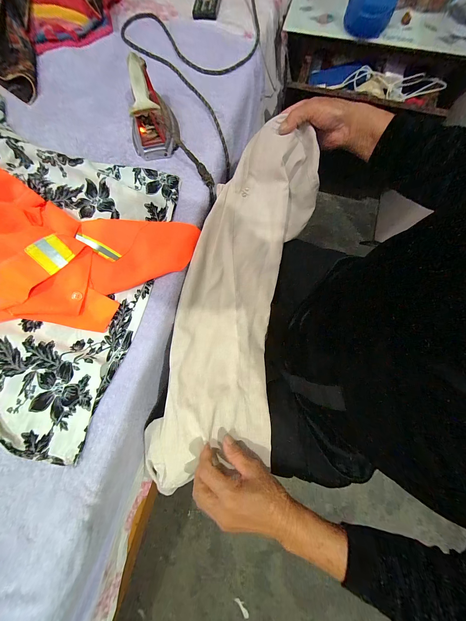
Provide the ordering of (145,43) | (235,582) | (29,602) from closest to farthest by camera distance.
(29,602) < (145,43) < (235,582)

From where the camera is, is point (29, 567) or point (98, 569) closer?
point (29, 567)

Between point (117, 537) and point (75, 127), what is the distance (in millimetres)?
845

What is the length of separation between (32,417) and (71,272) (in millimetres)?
229

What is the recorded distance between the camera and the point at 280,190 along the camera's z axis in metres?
0.398

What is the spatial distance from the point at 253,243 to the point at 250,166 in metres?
0.143

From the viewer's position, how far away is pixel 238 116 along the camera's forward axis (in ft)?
1.671

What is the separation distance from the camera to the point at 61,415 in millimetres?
334

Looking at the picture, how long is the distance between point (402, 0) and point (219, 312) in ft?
2.999

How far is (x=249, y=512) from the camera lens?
26.0cm

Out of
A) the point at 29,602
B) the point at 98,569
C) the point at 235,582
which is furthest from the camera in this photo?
the point at 235,582

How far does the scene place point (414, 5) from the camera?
51.3cm

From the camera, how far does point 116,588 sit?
1.476ft

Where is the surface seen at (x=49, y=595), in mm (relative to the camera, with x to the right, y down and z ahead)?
(-237, 369, 283)

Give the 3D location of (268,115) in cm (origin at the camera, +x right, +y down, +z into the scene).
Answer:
(11.4, -62.9, 70.7)

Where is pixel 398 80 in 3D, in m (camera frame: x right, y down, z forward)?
(0.426, -0.594, 0.565)

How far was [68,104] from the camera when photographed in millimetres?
490

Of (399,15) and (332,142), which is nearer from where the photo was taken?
(332,142)

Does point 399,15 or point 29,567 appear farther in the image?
point 399,15

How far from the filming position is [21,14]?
1.615 feet

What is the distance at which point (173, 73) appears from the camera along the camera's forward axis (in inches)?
19.39

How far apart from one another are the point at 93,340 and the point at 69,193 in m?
0.295

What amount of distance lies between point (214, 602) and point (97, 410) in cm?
82.9
